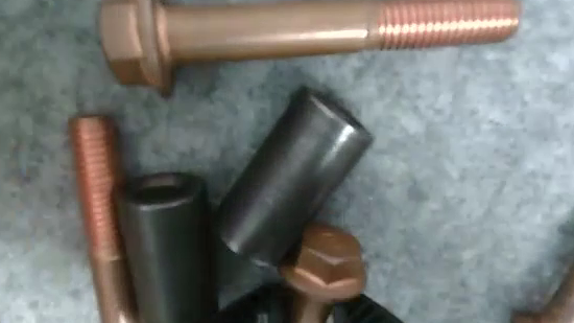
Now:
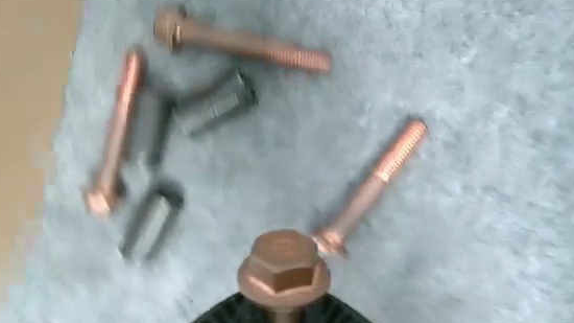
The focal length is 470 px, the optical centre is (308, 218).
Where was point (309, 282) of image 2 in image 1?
moved
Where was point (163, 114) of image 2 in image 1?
[194, 235]
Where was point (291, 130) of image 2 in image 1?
[438, 169]
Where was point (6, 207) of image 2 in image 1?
out of view
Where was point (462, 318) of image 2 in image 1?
out of view
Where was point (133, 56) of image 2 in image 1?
[83, 135]
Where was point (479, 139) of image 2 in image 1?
out of view
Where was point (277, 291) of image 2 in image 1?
moved
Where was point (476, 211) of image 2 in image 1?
out of view
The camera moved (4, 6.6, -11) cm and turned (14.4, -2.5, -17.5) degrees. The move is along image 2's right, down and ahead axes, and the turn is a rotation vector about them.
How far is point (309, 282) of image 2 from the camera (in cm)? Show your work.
Same point in image 1: it moved, so can't triangulate
Depth by eye: about 11.1 cm
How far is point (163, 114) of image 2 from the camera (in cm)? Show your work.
Same point in image 1: (194, 235)
Lens distortion: small
Corrected for the turn = (194, 235) rotated by (-14.4, 2.5, 17.5) degrees = (194, 321)
Parallax in y = 321 - 114 = 207 px
Pixels from centre = 321 - 218 = 103 px
Depth = (focal length * move down - pixels from centre * move ahead) / parallax = (470 * 6.6 - 103 * (-11)) / 207 = (3102 - (-1133)) / 207 = 4235 / 207 = 20.5 cm
